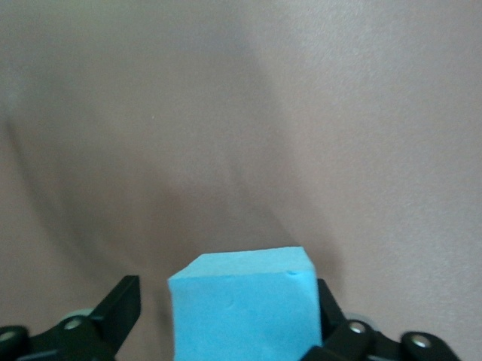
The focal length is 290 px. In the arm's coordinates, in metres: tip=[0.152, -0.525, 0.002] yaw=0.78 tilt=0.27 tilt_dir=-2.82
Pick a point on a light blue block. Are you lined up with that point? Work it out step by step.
Light blue block: at (246, 306)
Spot straight below the gripper: (225, 293)
Offset right in the image ~ 0.023 m
Offset up in the image ~ 0.011 m, after correcting for the viewing angle (in raw pixels, the point is below the landing spot)
Image right, in the arm's axes = (cos(yaw), sin(yaw)) = (cos(0.78), sin(0.78)) = (0.711, 0.703)
Image up, in the arm's axes = (-sin(yaw), cos(yaw)) = (-0.703, 0.711)
Move = offset right * image right + offset up * image up = 0.023 * (0.711, 0.703) + 0.011 * (-0.703, 0.711) = (0.009, 0.024) m
Target = tip + move = (0.152, -0.525) + (0.009, 0.024) = (0.161, -0.501) m
Length of the move = sqrt(0.009**2 + 0.024**2) = 0.026 m
Lined up (within 0.02 m)? 0.026 >= 0.02, so no
